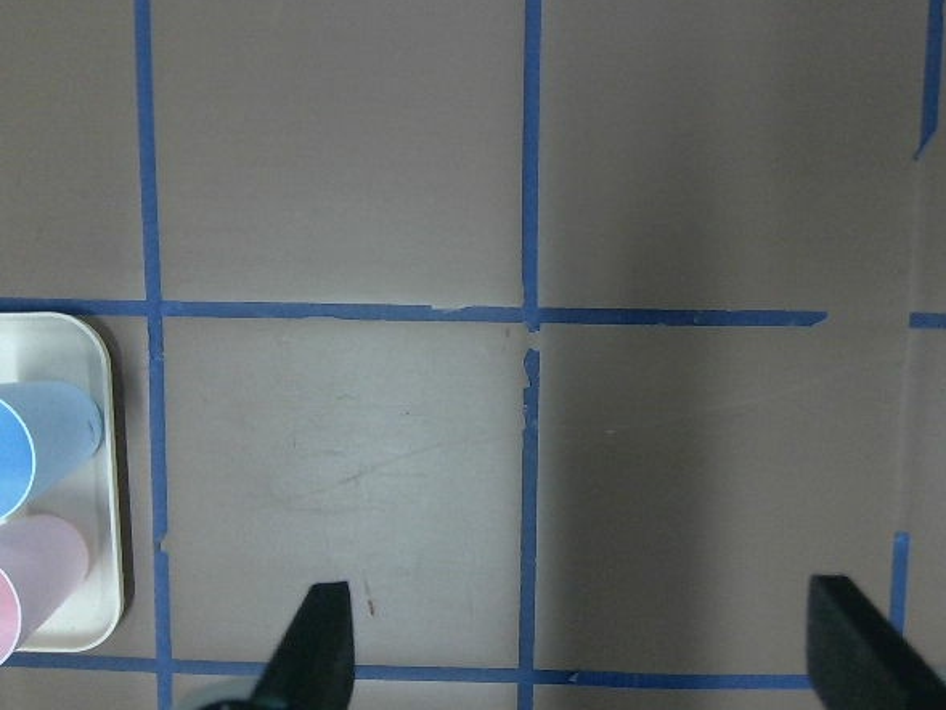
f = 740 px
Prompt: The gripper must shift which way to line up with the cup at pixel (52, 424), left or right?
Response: left

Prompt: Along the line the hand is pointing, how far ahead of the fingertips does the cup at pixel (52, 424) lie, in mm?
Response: 267 millimeters

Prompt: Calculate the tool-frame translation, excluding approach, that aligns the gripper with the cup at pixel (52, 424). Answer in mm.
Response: 282 millimeters to the left and 27 millimeters down

